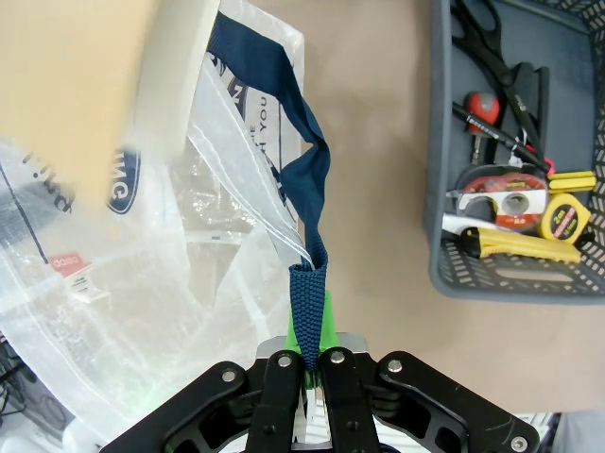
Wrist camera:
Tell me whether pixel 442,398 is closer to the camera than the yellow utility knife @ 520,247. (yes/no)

yes

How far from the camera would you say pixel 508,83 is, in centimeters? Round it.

approx. 28 cm

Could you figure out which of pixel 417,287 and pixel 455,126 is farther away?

pixel 417,287

